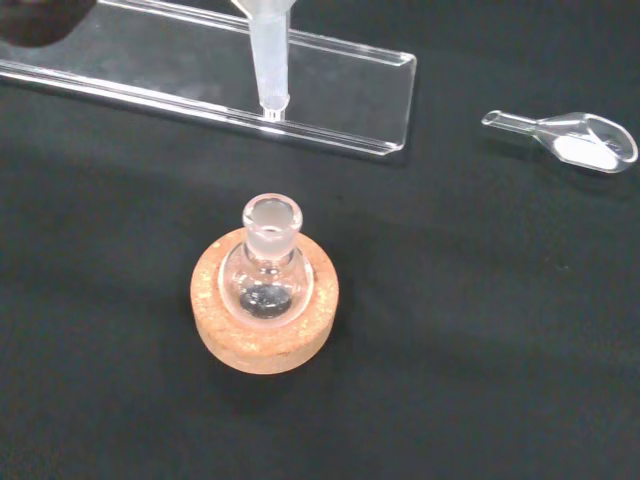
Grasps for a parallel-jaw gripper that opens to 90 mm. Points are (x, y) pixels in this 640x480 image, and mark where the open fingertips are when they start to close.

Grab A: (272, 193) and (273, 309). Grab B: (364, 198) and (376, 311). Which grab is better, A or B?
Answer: A

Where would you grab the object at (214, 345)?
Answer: [[195, 247], [339, 269]]

